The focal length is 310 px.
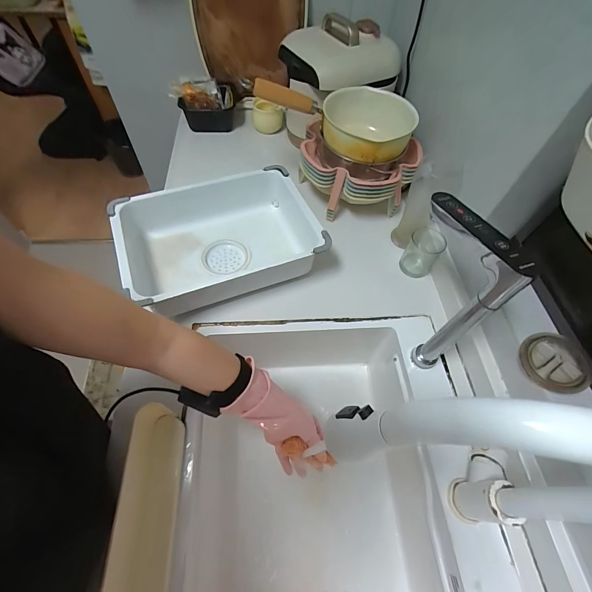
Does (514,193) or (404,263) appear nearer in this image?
(514,193)

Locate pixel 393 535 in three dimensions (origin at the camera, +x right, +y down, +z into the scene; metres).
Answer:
(0.196, 0.482, 0.626)

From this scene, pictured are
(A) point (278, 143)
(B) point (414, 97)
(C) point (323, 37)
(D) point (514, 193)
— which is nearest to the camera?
(D) point (514, 193)

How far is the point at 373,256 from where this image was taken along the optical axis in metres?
0.745

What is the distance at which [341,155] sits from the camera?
62.2 centimetres

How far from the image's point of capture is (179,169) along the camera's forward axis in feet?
3.063

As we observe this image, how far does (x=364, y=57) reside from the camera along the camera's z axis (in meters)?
0.716

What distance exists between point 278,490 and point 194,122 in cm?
94.1

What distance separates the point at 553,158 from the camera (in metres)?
0.394

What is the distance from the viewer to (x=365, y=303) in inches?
30.70

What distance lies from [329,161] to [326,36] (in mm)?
276

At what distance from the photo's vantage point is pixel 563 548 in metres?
0.411

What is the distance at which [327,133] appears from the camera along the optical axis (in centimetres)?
60.4

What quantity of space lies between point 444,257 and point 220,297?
438 millimetres

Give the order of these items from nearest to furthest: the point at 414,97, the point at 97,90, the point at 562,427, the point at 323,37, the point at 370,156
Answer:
the point at 562,427, the point at 370,156, the point at 323,37, the point at 414,97, the point at 97,90

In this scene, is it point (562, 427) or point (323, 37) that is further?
point (323, 37)

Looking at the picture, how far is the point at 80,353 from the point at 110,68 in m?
0.862

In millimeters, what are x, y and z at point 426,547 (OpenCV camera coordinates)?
(254, 489, 607)

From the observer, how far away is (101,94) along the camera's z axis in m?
1.602

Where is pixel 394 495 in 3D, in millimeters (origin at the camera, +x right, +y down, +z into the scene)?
(207, 420, 656)

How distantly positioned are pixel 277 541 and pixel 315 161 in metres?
0.785

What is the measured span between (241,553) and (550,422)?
69.3cm

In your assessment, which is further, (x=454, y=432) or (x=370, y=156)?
(x=370, y=156)
